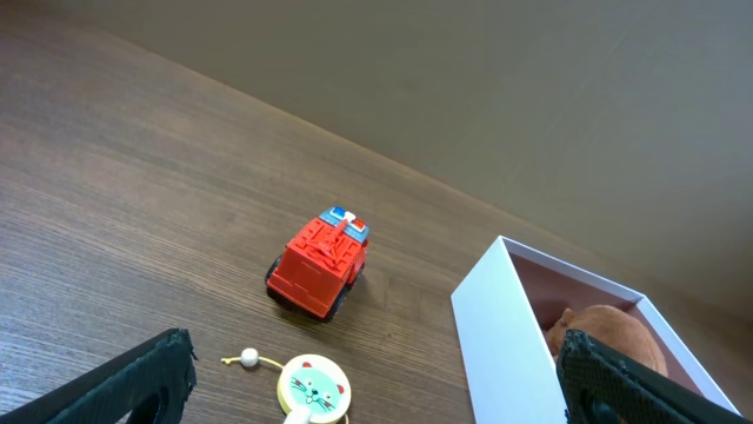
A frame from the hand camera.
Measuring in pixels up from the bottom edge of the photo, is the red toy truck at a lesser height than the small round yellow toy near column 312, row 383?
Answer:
No.
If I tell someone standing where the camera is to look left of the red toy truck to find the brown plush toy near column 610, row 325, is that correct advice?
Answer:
No.
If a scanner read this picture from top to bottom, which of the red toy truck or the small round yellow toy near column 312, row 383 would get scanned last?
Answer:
The small round yellow toy.
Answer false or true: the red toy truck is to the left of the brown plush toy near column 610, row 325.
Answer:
True.
